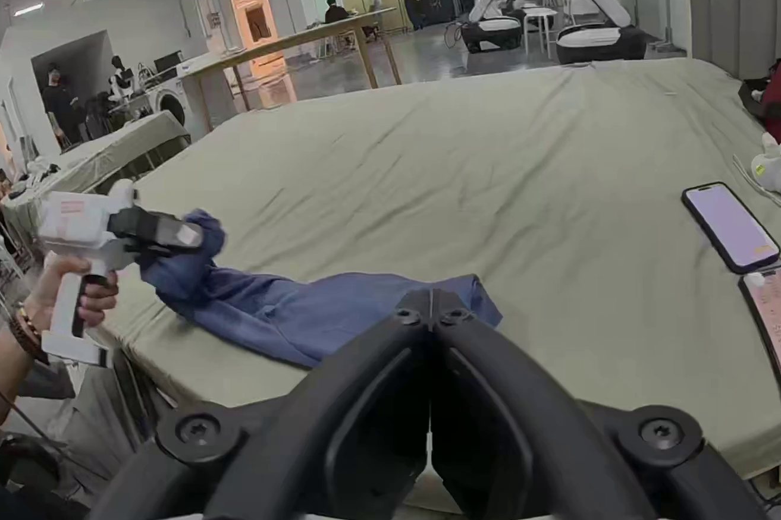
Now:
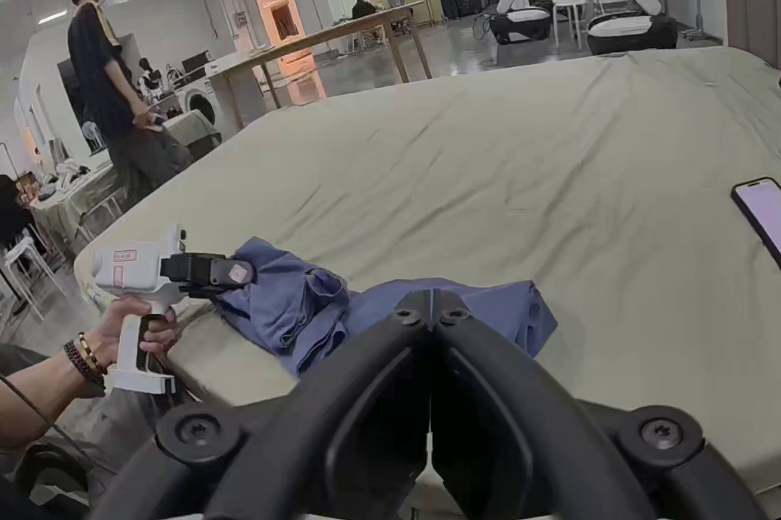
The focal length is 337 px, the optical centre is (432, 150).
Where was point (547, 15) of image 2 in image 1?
[518, 25]
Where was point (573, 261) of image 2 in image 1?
[521, 259]
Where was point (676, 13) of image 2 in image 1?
[645, 26]
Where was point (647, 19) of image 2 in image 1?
[616, 30]
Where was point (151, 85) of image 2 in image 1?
[123, 84]
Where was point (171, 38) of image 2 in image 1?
[144, 36]
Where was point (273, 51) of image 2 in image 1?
[246, 53]
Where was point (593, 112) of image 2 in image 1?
[551, 119]
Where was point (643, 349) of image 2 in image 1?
[587, 343]
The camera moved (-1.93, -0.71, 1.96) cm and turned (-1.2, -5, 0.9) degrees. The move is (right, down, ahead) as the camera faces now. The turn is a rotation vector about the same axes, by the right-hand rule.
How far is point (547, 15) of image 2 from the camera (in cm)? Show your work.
Same point in image 1: (518, 25)
Lens distortion: too large to triangulate
Depth by eye: about 350.4 cm
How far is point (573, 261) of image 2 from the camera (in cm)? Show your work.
Same point in image 1: (521, 259)
Lens distortion: too large to triangulate
Depth by eye: about 34.1 cm
